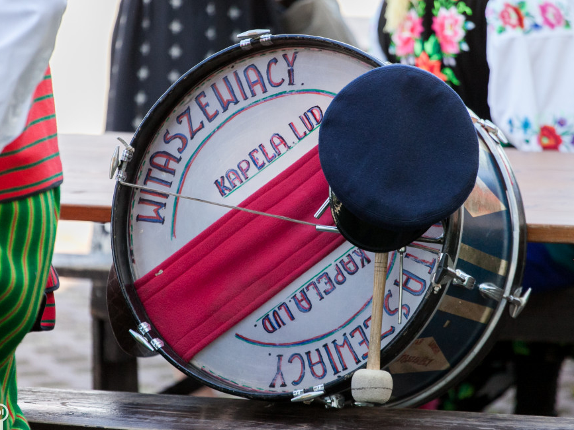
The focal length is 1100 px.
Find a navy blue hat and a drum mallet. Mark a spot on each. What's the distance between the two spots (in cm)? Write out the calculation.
Navy blue hat: pixel (396, 155), depth ≈ 155.9 cm
Drum mallet: pixel (373, 374), depth ≈ 165.2 cm
Difference across the image ≈ 32.2 cm
Depth difference = 165.2 − 155.9 = 9.3 cm
Straight-line distance = √(difference across the image² + depth difference²) = √(32.2² + 9.3²) = 33.5 cm
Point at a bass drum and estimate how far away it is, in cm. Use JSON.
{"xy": [281, 265], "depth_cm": 184.3}
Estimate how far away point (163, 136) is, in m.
1.92
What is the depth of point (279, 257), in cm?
184.7
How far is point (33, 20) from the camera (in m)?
1.45
